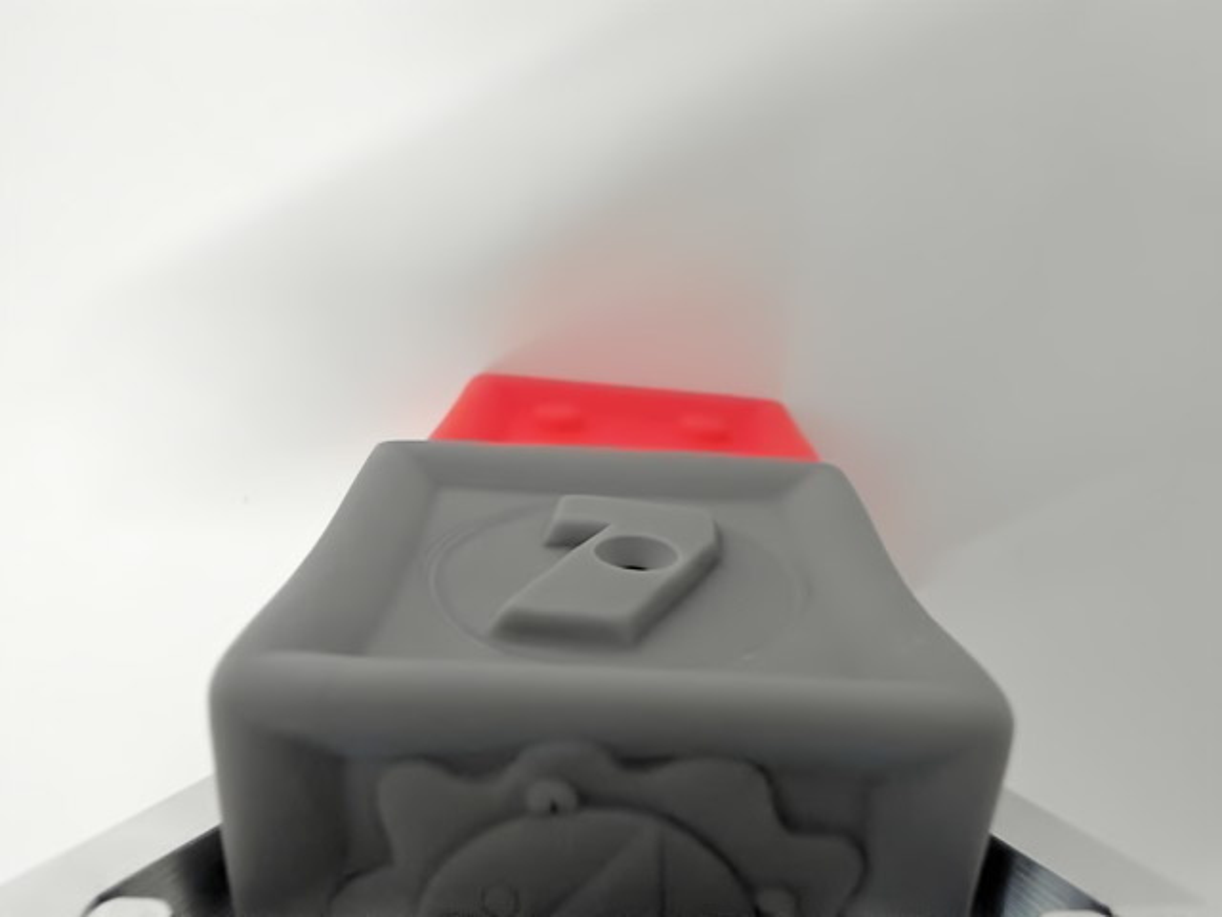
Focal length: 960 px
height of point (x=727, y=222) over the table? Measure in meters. 0.000
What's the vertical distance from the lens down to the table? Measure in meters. 0.164
